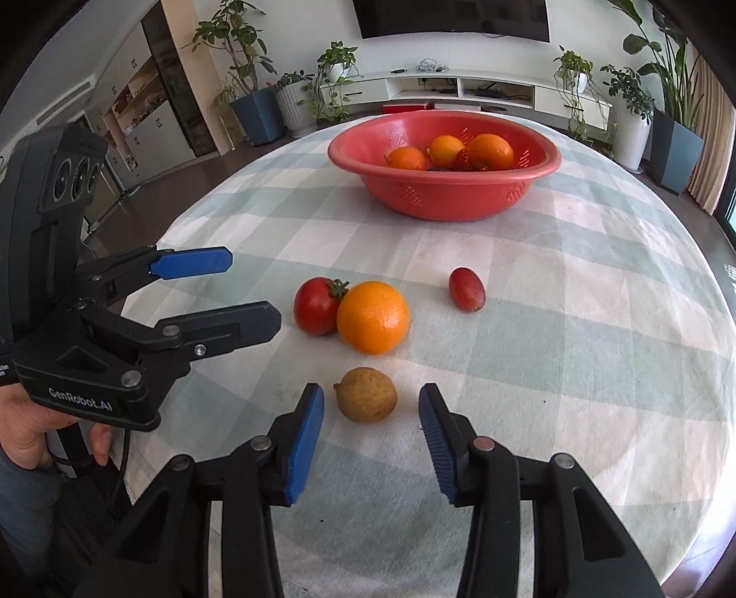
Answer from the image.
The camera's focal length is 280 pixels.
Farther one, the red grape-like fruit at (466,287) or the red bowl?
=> the red bowl
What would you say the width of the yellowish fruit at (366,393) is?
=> 26 mm
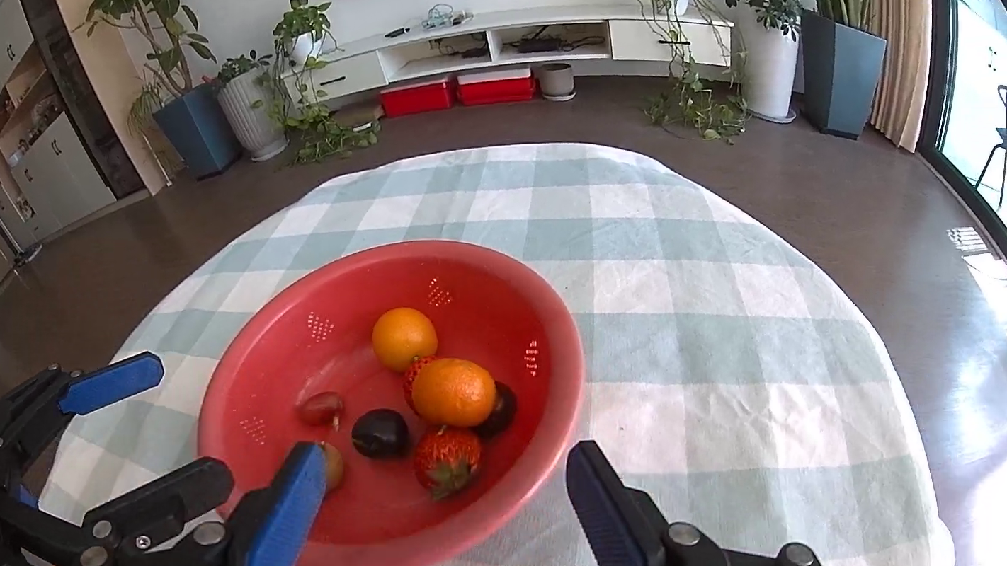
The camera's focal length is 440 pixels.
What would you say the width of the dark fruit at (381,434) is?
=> 30 mm
